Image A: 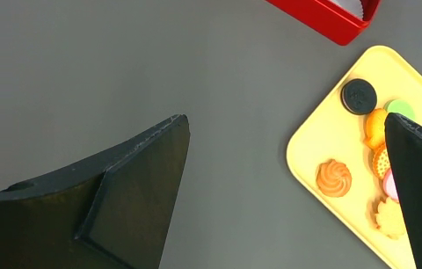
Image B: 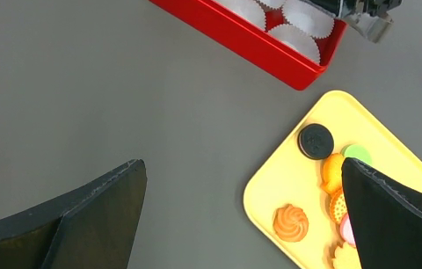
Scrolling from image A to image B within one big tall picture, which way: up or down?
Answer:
Up
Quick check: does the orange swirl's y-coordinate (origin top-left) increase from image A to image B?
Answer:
Yes
